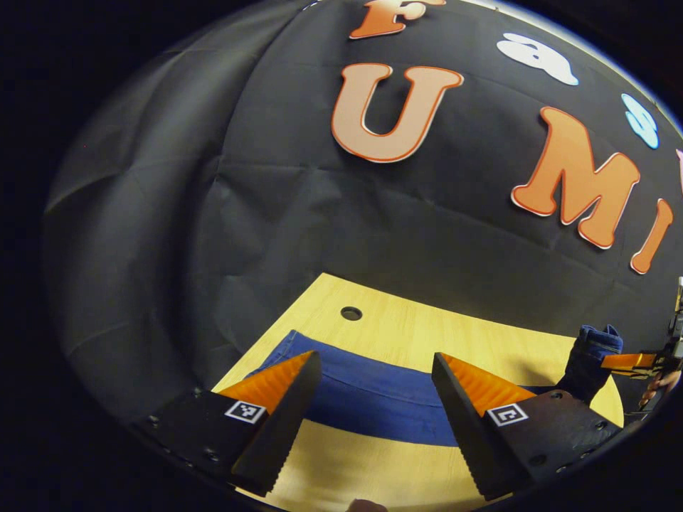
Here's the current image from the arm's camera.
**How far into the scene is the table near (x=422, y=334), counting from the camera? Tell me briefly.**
The table near (x=422, y=334) is at a depth of 54.9 cm.

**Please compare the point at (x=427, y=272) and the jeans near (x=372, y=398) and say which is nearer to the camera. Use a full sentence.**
In this photo, of the point at (x=427, y=272) and the jeans near (x=372, y=398), the one closer to the camera is the jeans near (x=372, y=398).

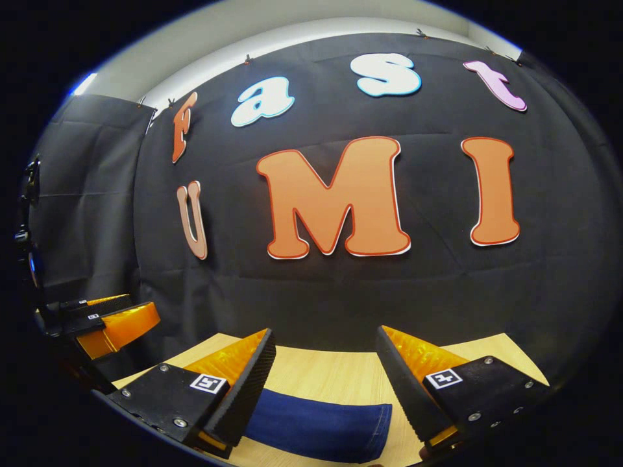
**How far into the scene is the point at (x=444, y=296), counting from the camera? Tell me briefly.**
The point at (x=444, y=296) is at a depth of 42.7 cm.

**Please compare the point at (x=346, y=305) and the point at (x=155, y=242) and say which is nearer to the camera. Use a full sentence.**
In this photo, of the point at (x=346, y=305) and the point at (x=155, y=242), the one closer to the camera is the point at (x=346, y=305).

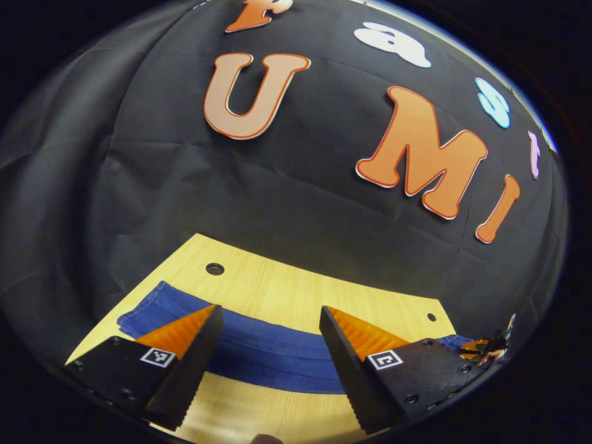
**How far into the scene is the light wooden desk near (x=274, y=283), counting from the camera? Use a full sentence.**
The light wooden desk near (x=274, y=283) is at a depth of 60.1 cm.

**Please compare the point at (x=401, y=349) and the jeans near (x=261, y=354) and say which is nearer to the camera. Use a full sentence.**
In this photo, of the point at (x=401, y=349) and the jeans near (x=261, y=354), the one closer to the camera is the point at (x=401, y=349).

